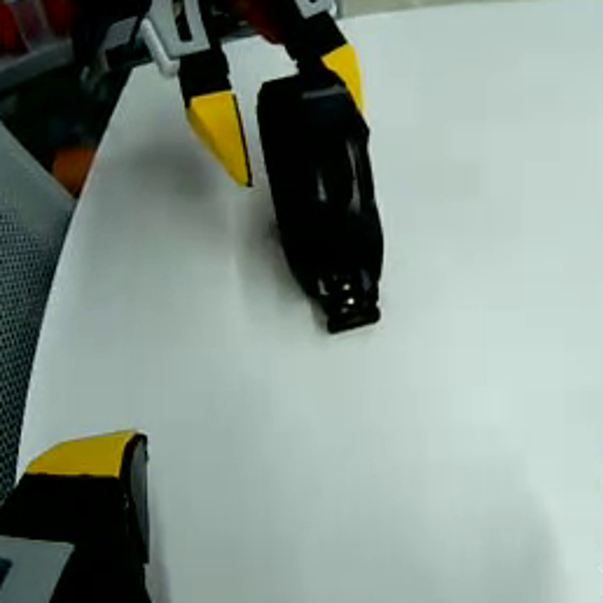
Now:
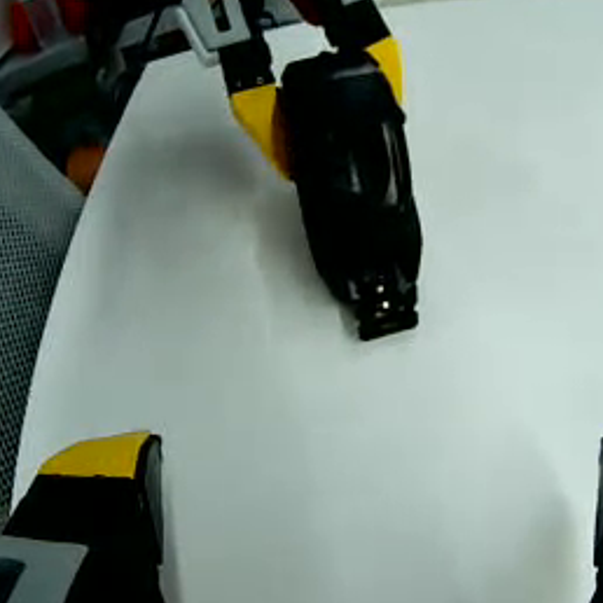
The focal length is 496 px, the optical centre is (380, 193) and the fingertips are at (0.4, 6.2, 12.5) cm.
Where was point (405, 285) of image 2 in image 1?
[369, 284]
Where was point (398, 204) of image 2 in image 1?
[361, 213]
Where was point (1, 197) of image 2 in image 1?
out of view
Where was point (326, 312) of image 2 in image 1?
[297, 306]
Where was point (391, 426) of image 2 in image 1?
[357, 414]
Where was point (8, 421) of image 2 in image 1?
[8, 411]
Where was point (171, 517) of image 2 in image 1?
[157, 515]
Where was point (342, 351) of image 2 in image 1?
[311, 344]
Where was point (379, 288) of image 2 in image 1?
[346, 286]
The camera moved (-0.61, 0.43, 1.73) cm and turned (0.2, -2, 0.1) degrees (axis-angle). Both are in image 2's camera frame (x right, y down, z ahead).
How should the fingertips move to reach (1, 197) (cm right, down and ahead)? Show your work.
Match in image 1: out of view, so can't triangulate
Depth by eye ≈ 23.9 cm
Right of the camera ≈ -23.3 cm
Down from the camera ≈ 0.3 cm
Offset = (right, down, depth) − fingertips = (-23.3, 0.3, 23.9) − (0.4, 6.2, 12.5) = (-23.7, -5.9, 11.4) cm
Between the fingers? no
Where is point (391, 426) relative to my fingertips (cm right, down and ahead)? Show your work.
Match in image 1: (357, 414)
Lens distortion: too large to triangulate
Depth by eye ≈ 16.1 cm
Right of the camera ≈ 0.4 cm
Down from the camera ≈ 8.2 cm
Offset = (right, down, depth) − fingertips = (0.4, 8.2, 16.1) − (0.4, 6.2, 12.5) = (0.0, 2.0, 3.6) cm
Between the fingers? no
